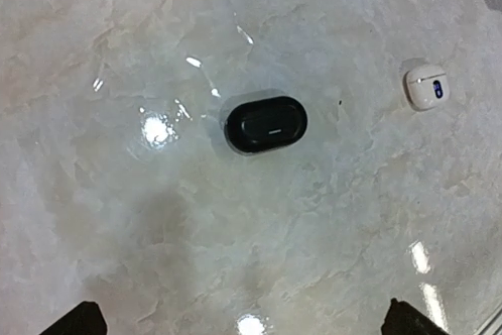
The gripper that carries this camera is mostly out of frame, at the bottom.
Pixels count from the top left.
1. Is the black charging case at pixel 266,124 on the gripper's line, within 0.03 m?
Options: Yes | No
Yes
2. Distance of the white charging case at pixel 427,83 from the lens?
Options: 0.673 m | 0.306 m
0.306 m
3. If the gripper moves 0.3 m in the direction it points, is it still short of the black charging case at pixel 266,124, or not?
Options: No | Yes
No
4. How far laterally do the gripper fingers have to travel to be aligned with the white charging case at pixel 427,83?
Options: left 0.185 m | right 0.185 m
right 0.185 m
